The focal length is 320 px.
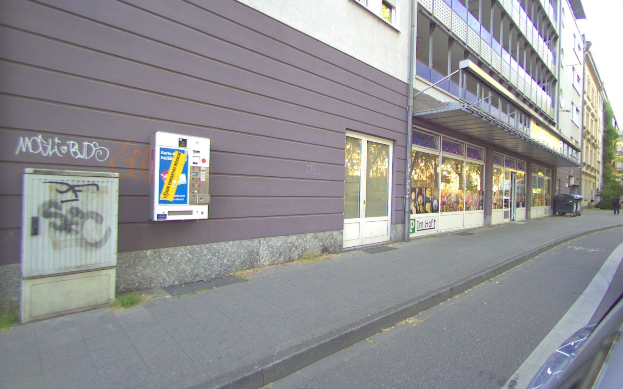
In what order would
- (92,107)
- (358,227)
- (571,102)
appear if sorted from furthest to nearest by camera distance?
(571,102) → (358,227) → (92,107)

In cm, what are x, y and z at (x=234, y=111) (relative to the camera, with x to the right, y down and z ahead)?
(-108, -114, 476)

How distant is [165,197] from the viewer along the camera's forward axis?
3.85 meters

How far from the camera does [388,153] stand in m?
7.92

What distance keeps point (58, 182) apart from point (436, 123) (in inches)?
350

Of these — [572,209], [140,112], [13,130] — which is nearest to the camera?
[13,130]

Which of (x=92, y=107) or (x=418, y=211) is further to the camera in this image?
(x=418, y=211)

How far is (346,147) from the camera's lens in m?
6.56

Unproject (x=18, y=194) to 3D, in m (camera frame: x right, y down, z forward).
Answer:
(-2.80, 0.03, 3.13)

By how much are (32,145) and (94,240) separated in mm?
1090

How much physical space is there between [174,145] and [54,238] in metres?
1.52

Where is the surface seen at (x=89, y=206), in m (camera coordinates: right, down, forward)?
(-2.22, 0.15, 3.29)

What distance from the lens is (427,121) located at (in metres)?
8.91

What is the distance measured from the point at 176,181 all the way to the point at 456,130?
9.07m

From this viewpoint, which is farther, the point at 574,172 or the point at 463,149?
the point at 574,172

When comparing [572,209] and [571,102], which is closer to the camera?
[572,209]

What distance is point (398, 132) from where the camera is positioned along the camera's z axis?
790cm

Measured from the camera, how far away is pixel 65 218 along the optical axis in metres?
3.14

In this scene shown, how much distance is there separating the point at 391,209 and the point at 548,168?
17834mm

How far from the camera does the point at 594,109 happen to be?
3456 centimetres

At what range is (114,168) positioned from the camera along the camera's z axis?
12.2ft

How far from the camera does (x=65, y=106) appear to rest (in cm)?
338

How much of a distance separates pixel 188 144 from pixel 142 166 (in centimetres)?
59
